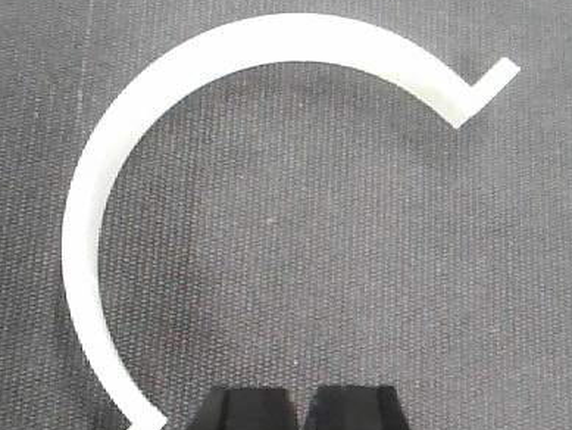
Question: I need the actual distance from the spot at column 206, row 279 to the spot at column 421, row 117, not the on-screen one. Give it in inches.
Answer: 4.0 inches.

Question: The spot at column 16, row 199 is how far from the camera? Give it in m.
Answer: 0.261 meters.

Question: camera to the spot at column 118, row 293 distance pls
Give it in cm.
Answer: 25.3 centimeters.

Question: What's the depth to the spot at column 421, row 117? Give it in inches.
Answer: 11.0 inches.

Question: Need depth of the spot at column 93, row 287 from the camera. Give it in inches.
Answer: 9.1 inches.

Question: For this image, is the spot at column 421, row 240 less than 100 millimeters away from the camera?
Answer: No.

